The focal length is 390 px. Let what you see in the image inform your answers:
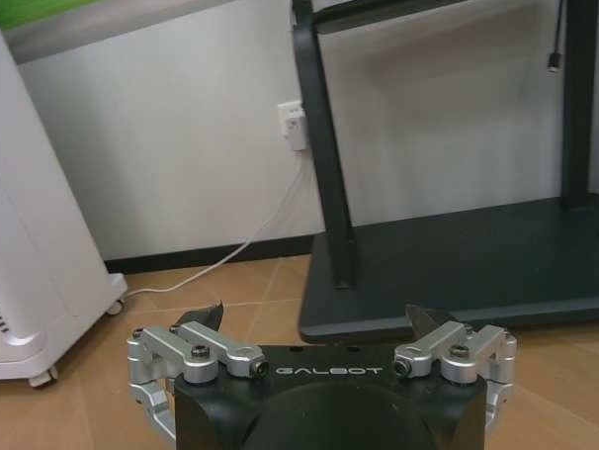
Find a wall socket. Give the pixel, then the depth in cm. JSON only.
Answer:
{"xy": [293, 123], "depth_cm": 97.3}

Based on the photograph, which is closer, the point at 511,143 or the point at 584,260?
the point at 584,260

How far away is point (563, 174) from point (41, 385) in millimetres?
1239

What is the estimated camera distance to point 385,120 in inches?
37.66

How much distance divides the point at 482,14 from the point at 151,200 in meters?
0.985

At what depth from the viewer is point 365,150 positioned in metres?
0.996

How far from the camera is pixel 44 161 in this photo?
2.770ft

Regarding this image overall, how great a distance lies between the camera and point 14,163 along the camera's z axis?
76.9 cm

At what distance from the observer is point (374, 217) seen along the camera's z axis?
1059 mm

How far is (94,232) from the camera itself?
1.241m

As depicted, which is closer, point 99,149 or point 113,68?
point 113,68

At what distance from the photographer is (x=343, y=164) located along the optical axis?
101.3 cm

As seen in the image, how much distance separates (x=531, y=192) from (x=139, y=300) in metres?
1.088

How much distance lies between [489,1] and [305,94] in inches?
18.96

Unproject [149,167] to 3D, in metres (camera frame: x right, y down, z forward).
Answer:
(-0.436, -0.167, 1.119)

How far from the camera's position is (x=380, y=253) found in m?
0.872

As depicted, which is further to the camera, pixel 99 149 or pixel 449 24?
pixel 99 149

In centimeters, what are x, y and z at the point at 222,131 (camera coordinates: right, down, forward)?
(-20.6, -25.3, 103.8)
